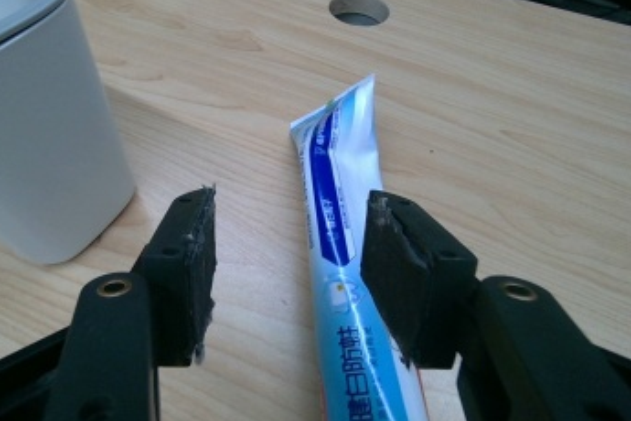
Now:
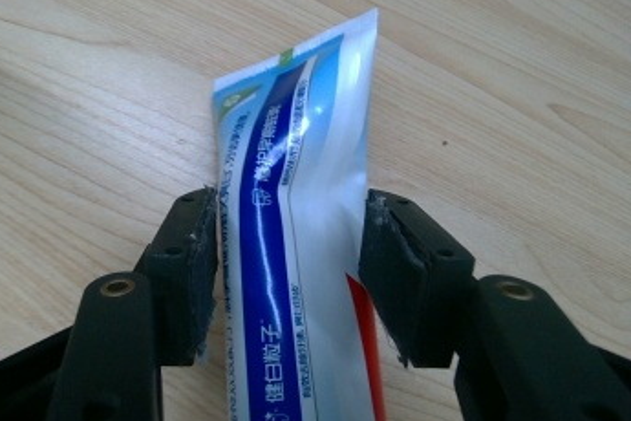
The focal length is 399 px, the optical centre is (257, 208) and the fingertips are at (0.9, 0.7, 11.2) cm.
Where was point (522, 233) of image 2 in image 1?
[487, 198]
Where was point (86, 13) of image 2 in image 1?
[220, 95]
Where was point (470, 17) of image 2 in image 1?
[444, 87]
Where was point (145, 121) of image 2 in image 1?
[255, 143]
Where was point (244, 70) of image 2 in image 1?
[305, 115]
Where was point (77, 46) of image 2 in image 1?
[217, 109]
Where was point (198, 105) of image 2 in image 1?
[283, 135]
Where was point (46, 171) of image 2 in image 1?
[203, 165]
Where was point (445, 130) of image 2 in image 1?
[431, 145]
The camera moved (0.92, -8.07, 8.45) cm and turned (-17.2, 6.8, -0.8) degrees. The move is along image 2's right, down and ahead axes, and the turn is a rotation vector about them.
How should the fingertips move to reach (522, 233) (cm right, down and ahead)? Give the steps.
Same point in image 1: (487, 198)
Lens distortion: small
Without the rotation = (487, 198) rotated by (17.2, -6.8, 0.8) degrees = (438, 81)
Shift in y = 81 - 233 = -152 px
Pixels from centre = 81 - 208 = -127 px
Depth = (focal length × move down - pixels from centre × move ahead) / shift = (399 × (-8.07) - (-127) × 8.45) / (-152) = (-3219.93 - (-1073.15)) / (-152) = -2146.78 / (-152) = 14.1 cm
Right of the camera = (x - centre x) × depth / focal length = (522 - 257) × 14.1 / 399 = 9.4 cm
Down from the camera = (y - centre y) × depth / focal length = (233 - 208) × 14.1 / 399 = 0.9 cm
From the fingertips = (right, down, depth) - fingertips = (9.4, 0.9, 14.1) - (0.9, 0.7, 11.2) = (8.5, 0.2, 2.9) cm
Would closing now pinch that exact spot? no
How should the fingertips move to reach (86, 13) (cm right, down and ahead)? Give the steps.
Same point in image 1: (220, 95)
Lens distortion: small
Without the rotation = (220, 95) rotated by (17.2, -6.8, 0.8) degrees = (165, -56)
Shift in x = 165 - 86 = 79 px
Pixels from centre = 165 - 257 = -92 px
Depth = (focal length × move right - pixels from centre × move ahead) / shift = (399 × 0.92 - (-92) × 8.45) / 79 = (367.08 - (-777.4)) / 79 = 1144.48 / 79 = 14.5 cm
Right of the camera = (x - centre x) × depth / focal length = (86 - 257) × 14.5 / 399 = -6.2 cm
Down from the camera = (y - centre y) × depth / focal length = (13 - 208) × 14.5 / 399 = -7.1 cm
From the fingertips = (right, down, depth) - fingertips = (-6.2, -7.1, 14.5) - (0.9, 0.7, 11.2) = (-7.1, -7.8, 3.3) cm
Would closing now pinch that exact spot? no
